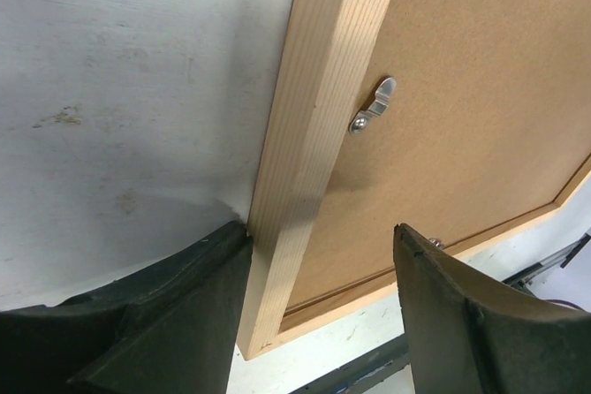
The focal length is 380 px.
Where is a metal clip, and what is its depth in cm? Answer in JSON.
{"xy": [384, 91], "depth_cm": 13.5}
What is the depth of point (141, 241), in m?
0.127
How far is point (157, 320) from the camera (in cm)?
7.4
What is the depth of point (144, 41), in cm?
8.8
